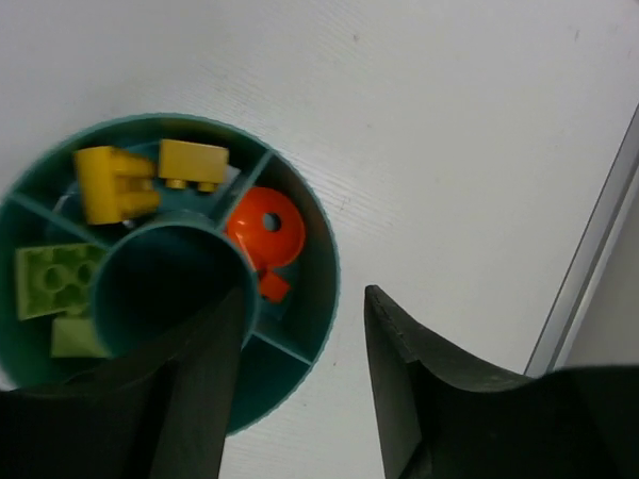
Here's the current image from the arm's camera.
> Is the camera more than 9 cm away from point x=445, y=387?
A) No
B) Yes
A) No
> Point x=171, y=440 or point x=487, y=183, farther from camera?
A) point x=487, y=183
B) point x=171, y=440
A) point x=487, y=183
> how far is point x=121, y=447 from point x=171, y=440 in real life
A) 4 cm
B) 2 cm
B) 2 cm
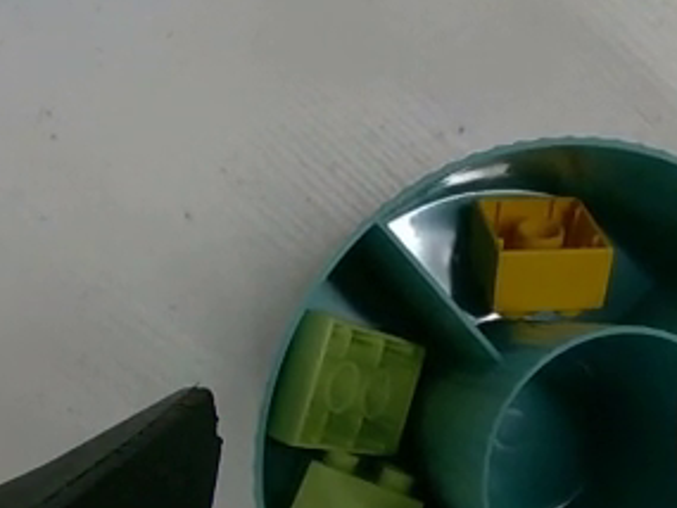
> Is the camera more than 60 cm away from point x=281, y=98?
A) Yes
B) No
B) No
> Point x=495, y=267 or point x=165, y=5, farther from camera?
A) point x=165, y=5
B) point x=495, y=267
A) point x=165, y=5
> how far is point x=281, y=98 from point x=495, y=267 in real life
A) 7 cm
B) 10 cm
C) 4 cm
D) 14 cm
B) 10 cm
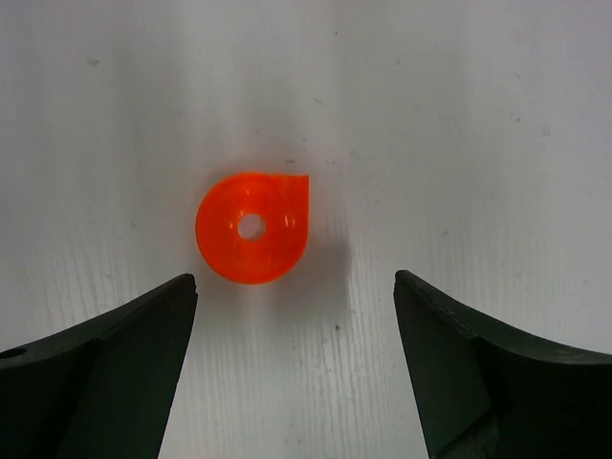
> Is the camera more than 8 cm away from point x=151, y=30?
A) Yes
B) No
A) Yes
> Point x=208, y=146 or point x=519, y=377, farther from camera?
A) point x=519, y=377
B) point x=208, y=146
B) point x=208, y=146
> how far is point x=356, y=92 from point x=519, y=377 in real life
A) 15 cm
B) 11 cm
A) 15 cm
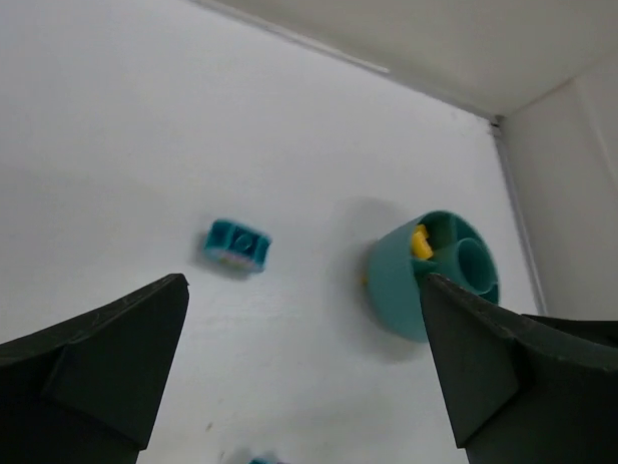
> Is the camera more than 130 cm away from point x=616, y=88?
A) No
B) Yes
A) No
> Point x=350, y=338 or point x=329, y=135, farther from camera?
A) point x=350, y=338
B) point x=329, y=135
B) point x=329, y=135
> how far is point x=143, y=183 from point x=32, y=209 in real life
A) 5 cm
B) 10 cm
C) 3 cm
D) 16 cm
B) 10 cm
